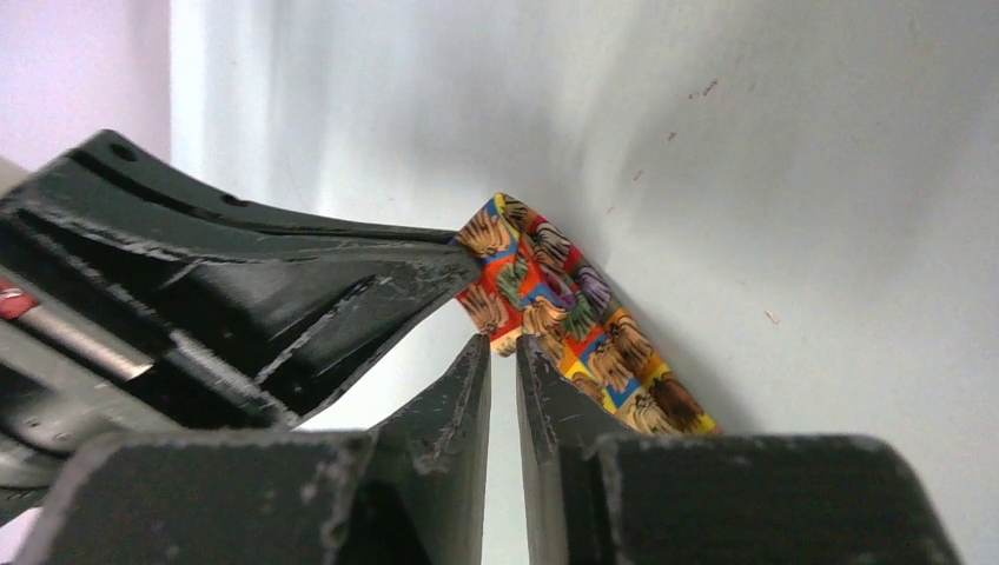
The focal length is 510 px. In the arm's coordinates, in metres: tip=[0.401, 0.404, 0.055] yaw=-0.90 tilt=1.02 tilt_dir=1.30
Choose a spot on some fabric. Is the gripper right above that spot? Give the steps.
Fabric: at (538, 294)
Spot straight below the gripper: (567, 326)
Offset right in the picture ≈ -0.007 m
Offset up in the picture ≈ 0.011 m
Picture right, in the arm's axes = (cos(yaw), sin(yaw)) = (cos(-0.90), sin(-0.90)) = (0.622, -0.783)
Picture up, in the arm's axes = (-sin(yaw), cos(yaw)) = (0.783, 0.622)
Move = offset right × picture right + offset up × picture up = -0.007 × (0.622, -0.783) + 0.011 × (0.783, 0.622) = (0.004, 0.012) m
Goal = tip + move = (0.401, 0.404) + (0.004, 0.012) = (0.405, 0.416) m
Length of the move = √(0.004² + 0.012²) = 0.013 m
Lined up (within 0.02 m)? 0.013 < 0.02, so yes
